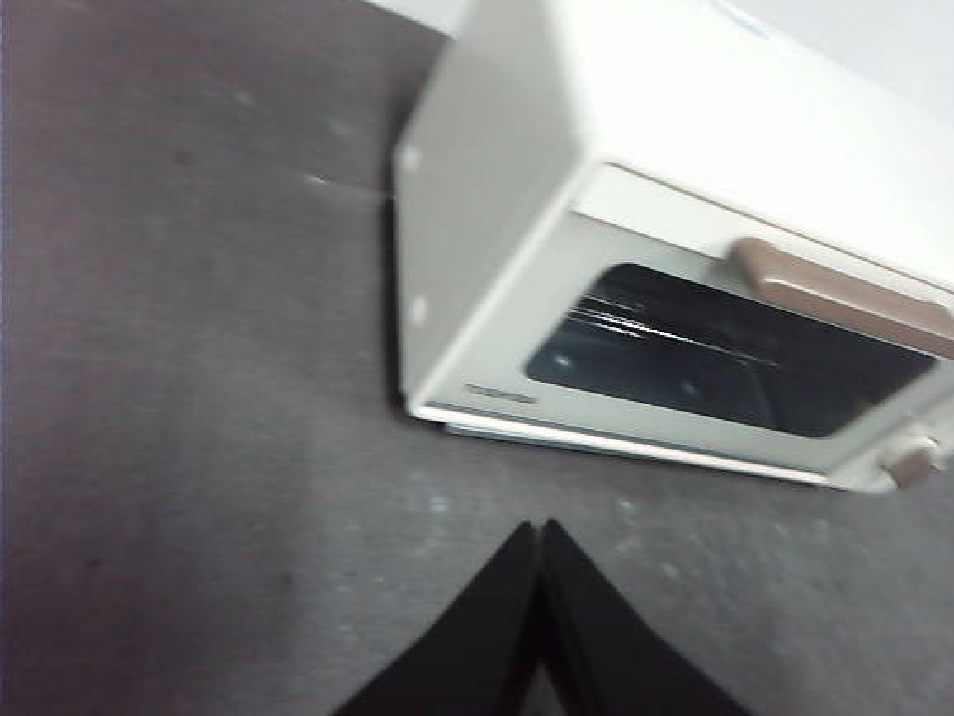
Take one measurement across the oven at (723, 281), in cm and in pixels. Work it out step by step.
Real span ≈ 26.2 cm
Opposite edges: (696, 464), (761, 27)
Span in pixels = √((761 - 696)² + (464 - 27)²) = 442 px
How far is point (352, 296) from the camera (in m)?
0.444
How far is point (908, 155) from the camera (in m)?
0.432
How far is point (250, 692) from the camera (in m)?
0.292
